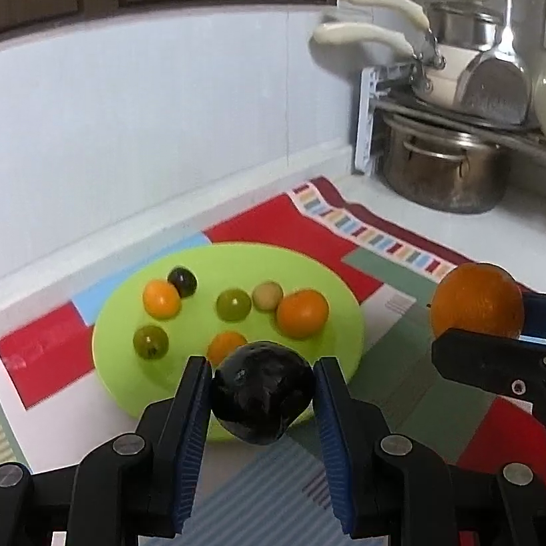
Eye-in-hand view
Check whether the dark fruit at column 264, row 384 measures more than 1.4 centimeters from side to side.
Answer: yes
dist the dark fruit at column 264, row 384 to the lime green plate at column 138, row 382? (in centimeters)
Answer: 20.4
